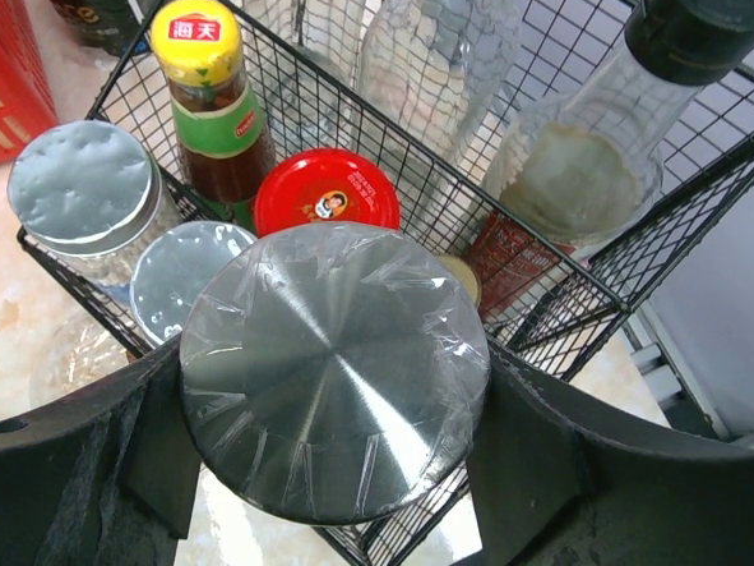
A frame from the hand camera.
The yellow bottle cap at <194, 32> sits 183 millimeters from the camera.
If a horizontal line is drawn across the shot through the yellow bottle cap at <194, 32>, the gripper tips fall below it.
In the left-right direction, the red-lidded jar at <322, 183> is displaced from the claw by 8 millimeters to the left.
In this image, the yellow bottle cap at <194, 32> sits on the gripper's left.
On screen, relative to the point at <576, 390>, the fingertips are higher.
